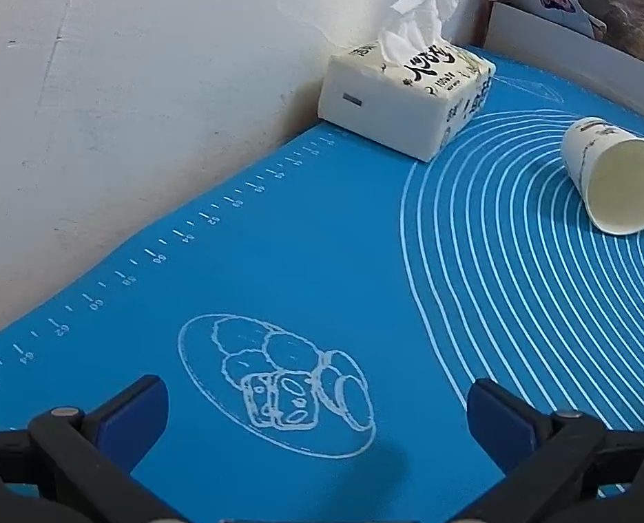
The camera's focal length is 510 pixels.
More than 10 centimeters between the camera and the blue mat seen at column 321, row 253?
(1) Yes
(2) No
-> 1
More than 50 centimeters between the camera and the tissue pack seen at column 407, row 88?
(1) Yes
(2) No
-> 2
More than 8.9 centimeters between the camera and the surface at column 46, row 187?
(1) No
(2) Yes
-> 2
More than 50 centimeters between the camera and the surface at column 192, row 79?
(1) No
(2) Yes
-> 1
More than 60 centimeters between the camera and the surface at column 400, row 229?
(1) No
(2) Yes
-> 1
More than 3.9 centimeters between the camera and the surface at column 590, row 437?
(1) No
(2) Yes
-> 2
